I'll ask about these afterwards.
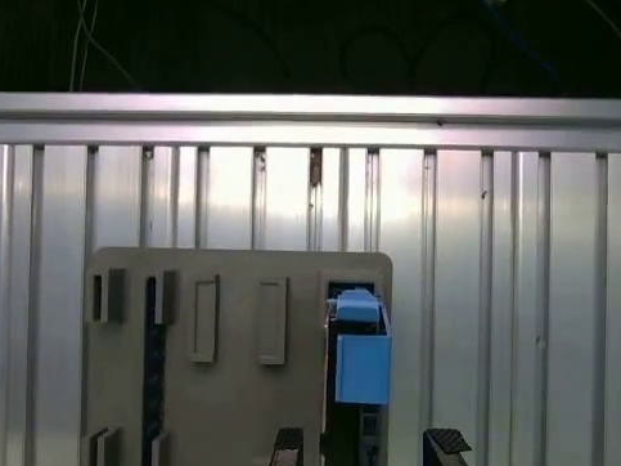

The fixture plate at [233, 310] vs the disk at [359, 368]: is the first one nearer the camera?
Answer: no
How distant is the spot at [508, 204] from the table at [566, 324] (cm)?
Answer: 9.3 cm
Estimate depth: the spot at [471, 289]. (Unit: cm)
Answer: 34.8 cm
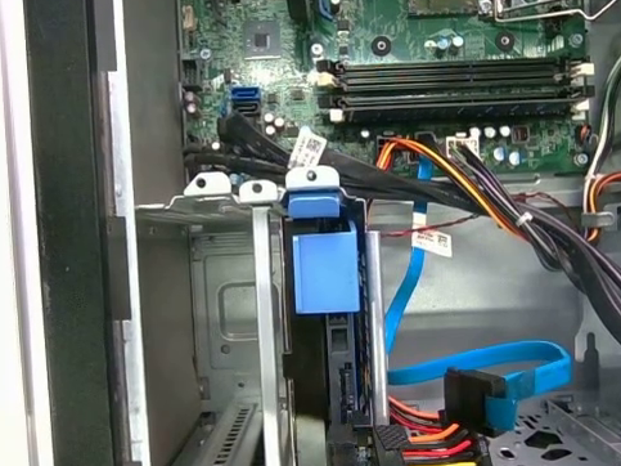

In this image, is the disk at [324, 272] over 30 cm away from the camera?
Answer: no
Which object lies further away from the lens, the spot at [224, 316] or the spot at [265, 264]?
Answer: the spot at [224, 316]
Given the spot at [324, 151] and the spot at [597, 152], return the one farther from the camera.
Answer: the spot at [597, 152]
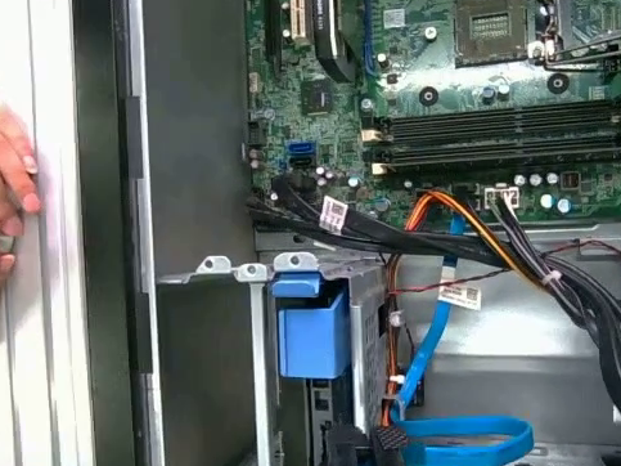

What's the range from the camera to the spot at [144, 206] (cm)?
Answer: 20.2 cm
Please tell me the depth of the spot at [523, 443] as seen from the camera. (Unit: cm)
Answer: 17.2 cm
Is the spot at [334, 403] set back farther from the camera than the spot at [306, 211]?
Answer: no
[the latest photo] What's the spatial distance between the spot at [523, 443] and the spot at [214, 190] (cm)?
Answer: 19.8 cm
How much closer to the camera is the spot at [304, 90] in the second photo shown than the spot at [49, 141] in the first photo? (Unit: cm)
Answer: 6.4 cm
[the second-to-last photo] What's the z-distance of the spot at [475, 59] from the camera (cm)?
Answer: 30.8 cm
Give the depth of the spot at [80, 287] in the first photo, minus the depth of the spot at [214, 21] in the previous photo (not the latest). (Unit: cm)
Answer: 5.3 cm
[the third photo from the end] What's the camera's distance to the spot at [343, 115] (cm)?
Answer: 35.9 cm
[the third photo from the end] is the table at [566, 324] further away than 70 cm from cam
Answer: no
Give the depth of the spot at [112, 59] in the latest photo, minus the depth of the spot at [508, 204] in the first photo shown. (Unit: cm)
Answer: -15.0 cm
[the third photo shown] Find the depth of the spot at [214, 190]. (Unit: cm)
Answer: 28.8 cm
